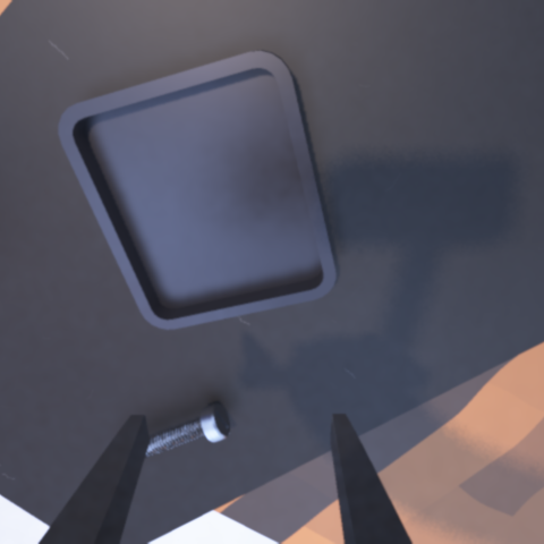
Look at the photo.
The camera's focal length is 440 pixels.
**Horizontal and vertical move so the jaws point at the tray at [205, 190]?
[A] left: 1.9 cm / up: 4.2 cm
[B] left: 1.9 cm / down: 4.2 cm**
[A] left: 1.9 cm / up: 4.2 cm

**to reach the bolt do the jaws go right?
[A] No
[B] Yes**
[A] No

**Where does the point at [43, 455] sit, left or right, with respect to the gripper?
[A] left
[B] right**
[A] left

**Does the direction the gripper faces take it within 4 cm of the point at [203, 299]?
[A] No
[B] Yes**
[B] Yes

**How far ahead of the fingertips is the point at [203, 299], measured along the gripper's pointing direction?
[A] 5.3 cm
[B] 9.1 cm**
[B] 9.1 cm

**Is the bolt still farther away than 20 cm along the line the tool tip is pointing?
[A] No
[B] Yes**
[A] No

